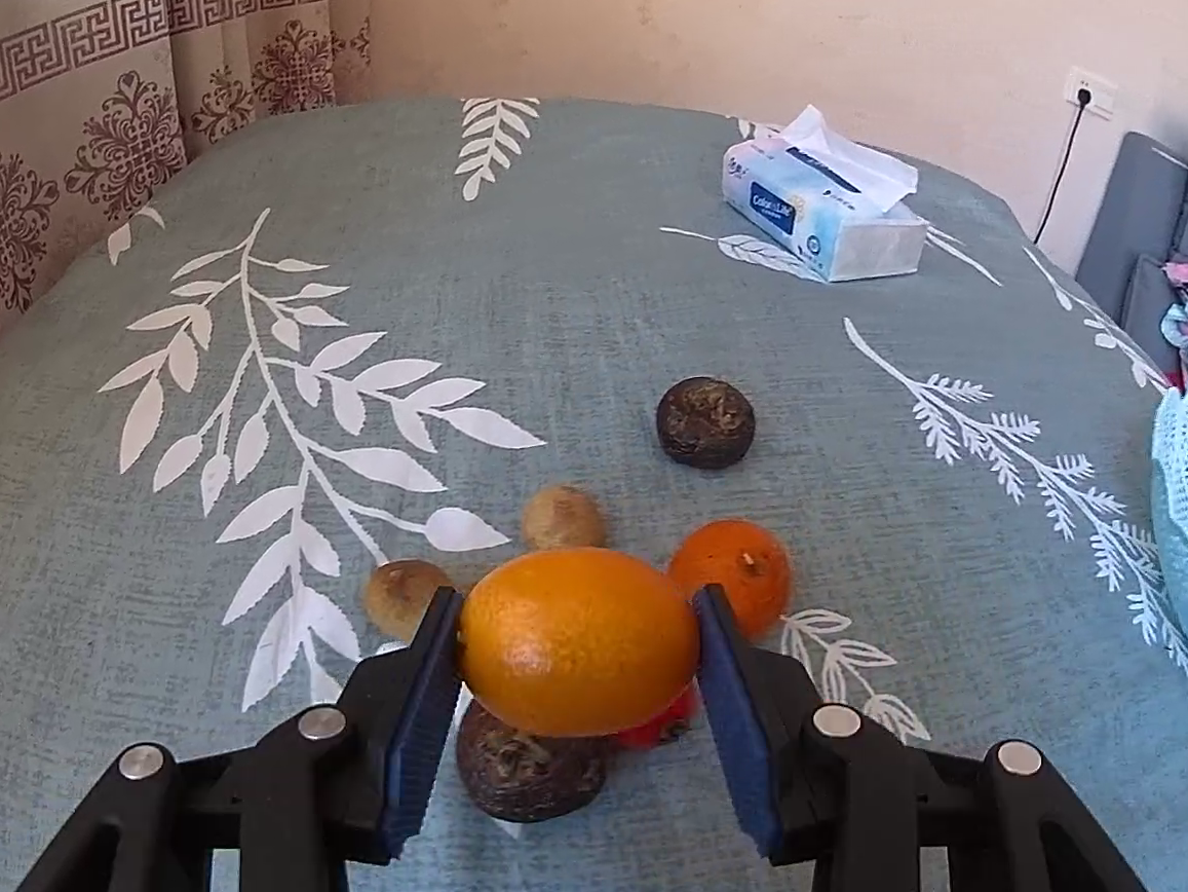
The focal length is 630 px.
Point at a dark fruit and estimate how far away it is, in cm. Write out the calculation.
Location: (707, 422)
Endpoints: (656, 423), (754, 423)
Size in pixels = 754 − 656 = 98 px
Actual size ≈ 3.8 cm
Depth = focal length × actual size / size in pixels = 630 × 3.8 / 98 = 24.4 cm
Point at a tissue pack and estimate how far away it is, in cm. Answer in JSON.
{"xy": [821, 195], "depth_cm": 35.1}
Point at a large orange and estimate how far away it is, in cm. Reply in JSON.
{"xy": [571, 640], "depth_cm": 9.9}
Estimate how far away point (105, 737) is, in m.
0.137
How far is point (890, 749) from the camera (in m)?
0.066
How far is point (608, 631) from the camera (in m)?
0.100
